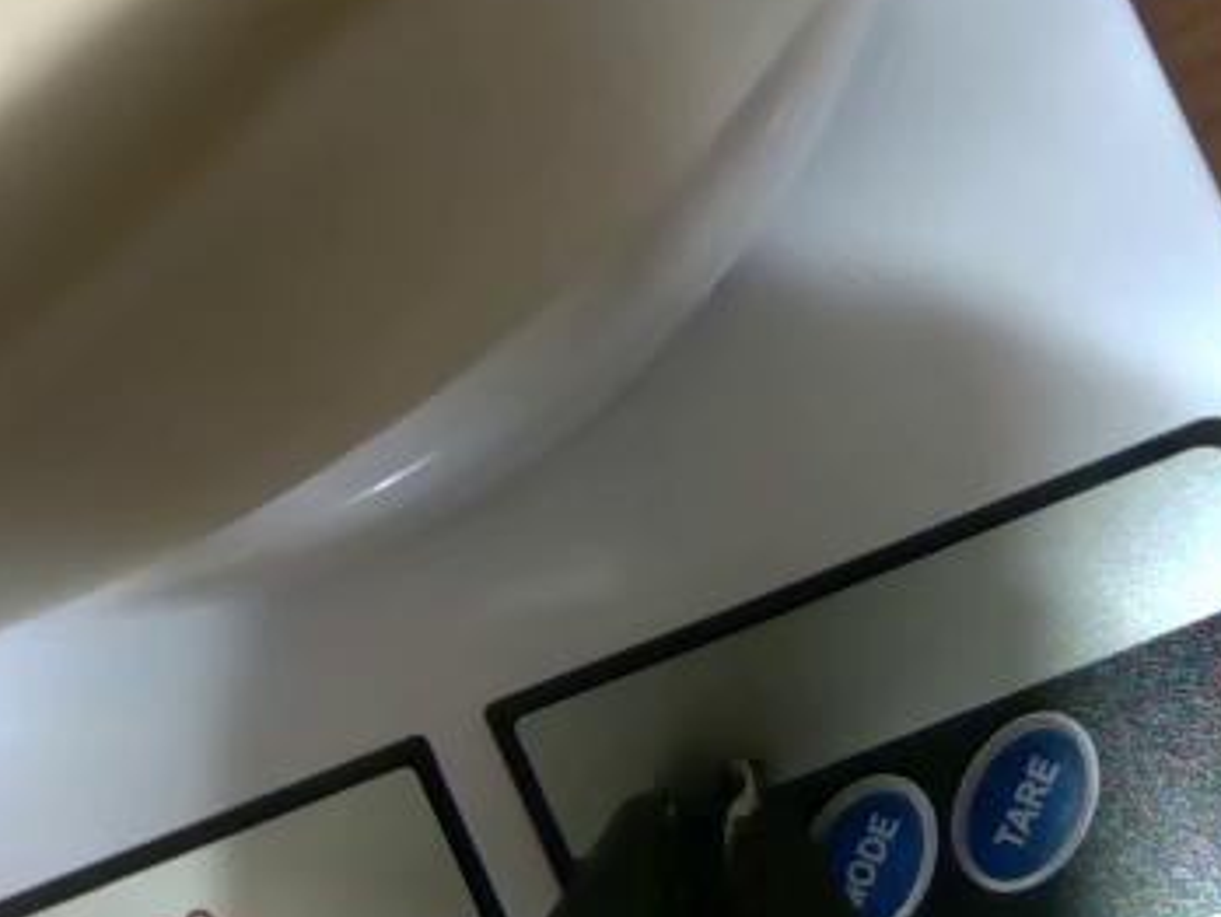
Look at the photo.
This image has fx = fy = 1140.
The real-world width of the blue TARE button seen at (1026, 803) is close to 1 centimetre.
